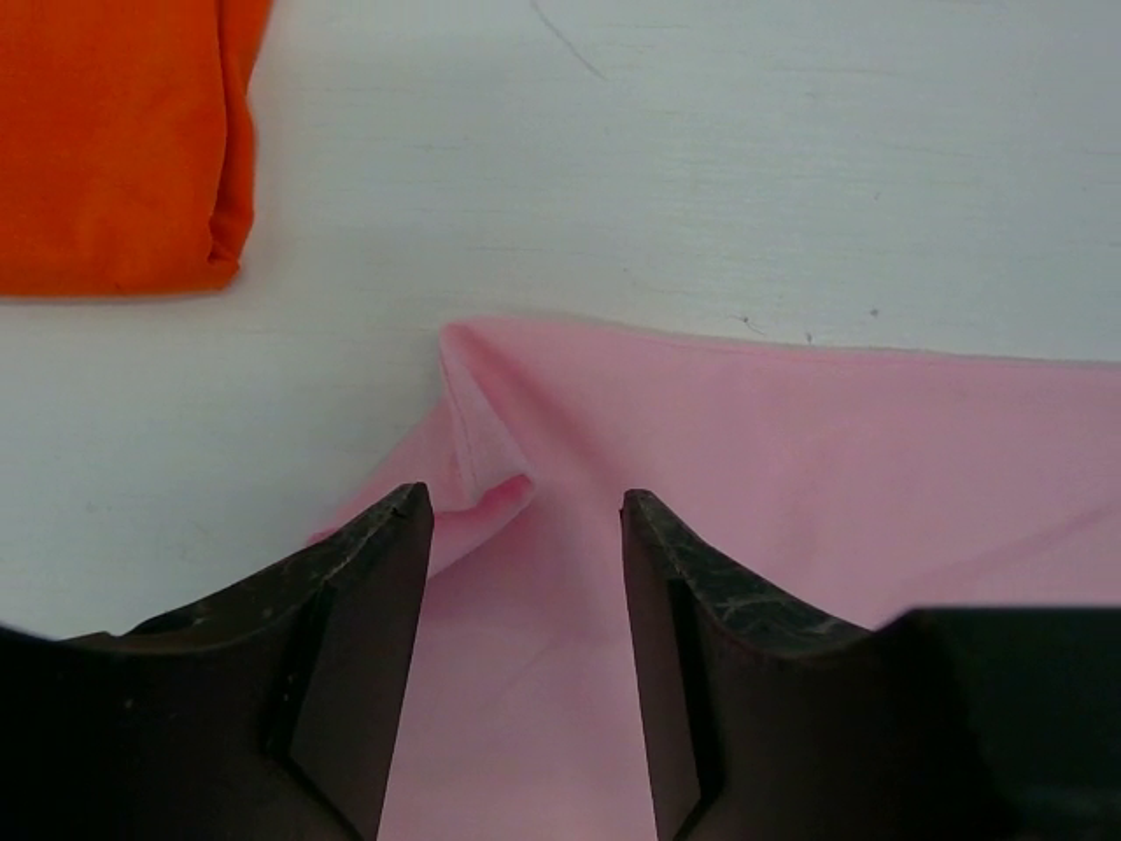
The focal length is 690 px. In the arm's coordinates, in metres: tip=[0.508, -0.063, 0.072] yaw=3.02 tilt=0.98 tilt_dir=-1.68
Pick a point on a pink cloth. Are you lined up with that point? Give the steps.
Pink cloth: pixel (885, 482)
Going straight down, the gripper lands at: (530, 503)
Error right in the picture ≈ 0.100 m
Error up in the picture ≈ 0.005 m
Picture right, in the arm's axes = (cos(yaw), sin(yaw)) = (cos(3.02), sin(3.02)) = (-0.993, 0.121)
Picture up, in the arm's axes = (-sin(yaw), cos(yaw)) = (-0.121, -0.993)
Move = error right * picture right + error up * picture up = 0.100 * (-0.993, 0.121) + 0.005 * (-0.121, -0.993) = (-0.100, 0.007) m
Target = tip + move = (0.508, -0.063) + (-0.100, 0.007) = (0.408, -0.056) m
Length of the move = sqrt((-0.100)^2 + 0.007^2) = 0.100 m
Lined up (within 0.02 m)? 0.100 >= 0.02, so no
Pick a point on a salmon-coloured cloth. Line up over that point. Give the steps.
Salmon-coloured cloth: pixel (126, 132)
Going straight down, the gripper lands at: (530, 503)
Error right in the picture ≈ -0.114 m
Error up in the picture ≈ 0.104 m
Picture right, in the arm's axes = (cos(yaw), sin(yaw)) = (cos(3.02), sin(3.02)) = (-0.993, 0.121)
Picture up, in the arm's axes = (-sin(yaw), cos(yaw)) = (-0.121, -0.993)
Move = error right * picture right + error up * picture up = -0.114 * (-0.993, 0.121) + 0.104 * (-0.121, -0.993) = (0.101, -0.117) m
Target = tip + move = (0.508, -0.063) + (0.101, -0.117) = (0.609, -0.180) m
Length of the move = sqrt(0.101^2 + (-0.117)^2) = 0.155 m
Lined up to begin with (within 0.02 m)? 0.155 >= 0.02, so no
